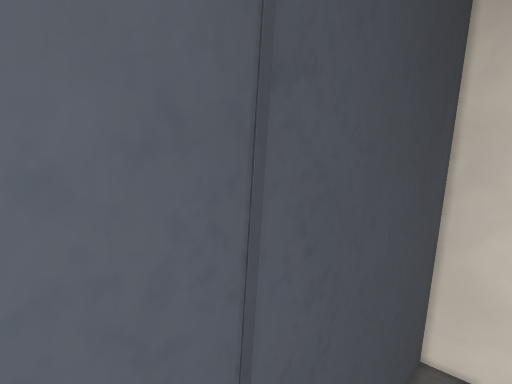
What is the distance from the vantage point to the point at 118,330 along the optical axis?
0.420m

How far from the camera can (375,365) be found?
1.221 m

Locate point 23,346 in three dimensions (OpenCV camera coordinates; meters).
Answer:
(-0.231, 0.153, 0.342)

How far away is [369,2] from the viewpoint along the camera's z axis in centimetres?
79.0

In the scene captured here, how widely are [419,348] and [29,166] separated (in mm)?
1924

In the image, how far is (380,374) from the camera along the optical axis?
1283 mm

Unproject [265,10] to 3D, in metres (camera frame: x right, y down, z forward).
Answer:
(0.015, -0.278, 0.527)

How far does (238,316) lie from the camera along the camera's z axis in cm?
59.3

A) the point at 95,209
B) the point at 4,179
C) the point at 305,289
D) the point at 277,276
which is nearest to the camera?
the point at 4,179

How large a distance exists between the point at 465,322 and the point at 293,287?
136.4 centimetres

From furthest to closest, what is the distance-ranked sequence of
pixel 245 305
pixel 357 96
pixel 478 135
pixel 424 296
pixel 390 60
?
1. pixel 424 296
2. pixel 478 135
3. pixel 390 60
4. pixel 357 96
5. pixel 245 305

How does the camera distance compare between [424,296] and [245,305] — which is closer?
[245,305]

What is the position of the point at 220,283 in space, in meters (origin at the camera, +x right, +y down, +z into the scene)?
(-0.056, 0.145, 0.547)

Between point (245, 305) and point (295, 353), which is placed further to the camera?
point (295, 353)

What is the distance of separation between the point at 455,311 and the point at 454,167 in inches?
27.28

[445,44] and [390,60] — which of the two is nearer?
[390,60]

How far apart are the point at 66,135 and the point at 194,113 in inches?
6.49

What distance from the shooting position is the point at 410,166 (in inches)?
47.01

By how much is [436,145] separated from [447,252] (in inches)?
22.63

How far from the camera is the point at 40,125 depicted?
1.068 feet

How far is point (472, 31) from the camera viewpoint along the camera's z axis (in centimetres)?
153.4

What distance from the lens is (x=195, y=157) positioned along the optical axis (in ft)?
1.548

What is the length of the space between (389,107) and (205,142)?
685 millimetres
